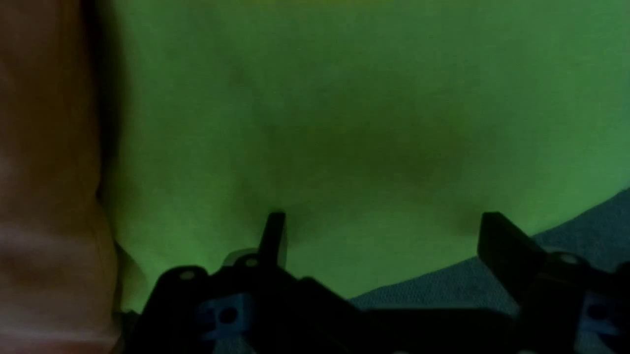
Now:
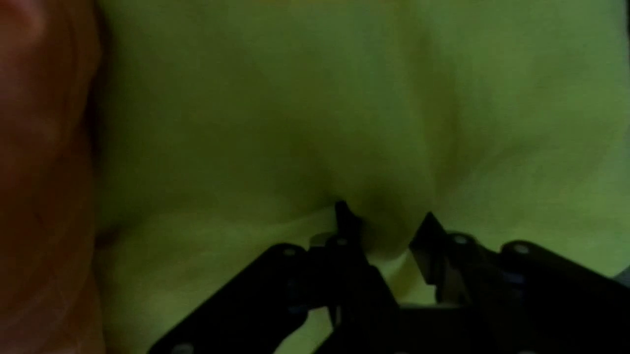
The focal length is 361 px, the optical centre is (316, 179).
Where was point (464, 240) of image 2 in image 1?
on the gripper
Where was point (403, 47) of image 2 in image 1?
out of view
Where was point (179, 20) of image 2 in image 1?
out of view
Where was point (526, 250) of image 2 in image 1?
on the gripper
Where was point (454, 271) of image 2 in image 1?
on the gripper
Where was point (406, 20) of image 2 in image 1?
out of view
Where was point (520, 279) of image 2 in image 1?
on the gripper
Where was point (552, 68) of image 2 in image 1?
out of view
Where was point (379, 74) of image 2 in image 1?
out of view
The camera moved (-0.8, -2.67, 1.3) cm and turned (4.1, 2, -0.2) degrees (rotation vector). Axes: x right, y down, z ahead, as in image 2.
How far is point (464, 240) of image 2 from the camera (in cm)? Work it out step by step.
In image 1: it moves with the camera, so can't triangulate
Estimated depth ≈ 12.7 cm
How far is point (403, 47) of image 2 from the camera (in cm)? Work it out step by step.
In image 1: out of view, so can't triangulate
Estimated depth ≈ 14.6 cm
